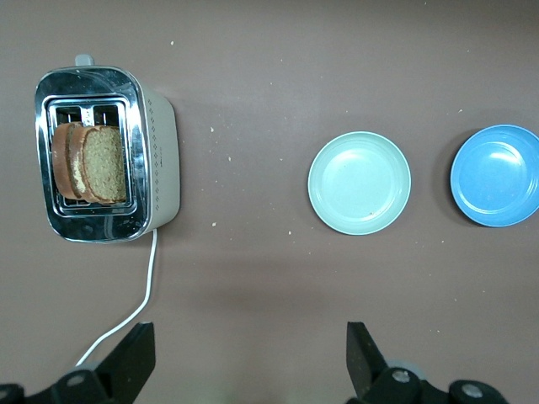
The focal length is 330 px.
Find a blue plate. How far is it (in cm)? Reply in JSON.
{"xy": [494, 172], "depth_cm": 63.8}
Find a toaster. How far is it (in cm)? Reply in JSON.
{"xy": [87, 93], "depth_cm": 44.7}
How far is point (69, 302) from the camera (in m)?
0.667
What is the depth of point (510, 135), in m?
0.630
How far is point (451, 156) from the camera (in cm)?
64.3
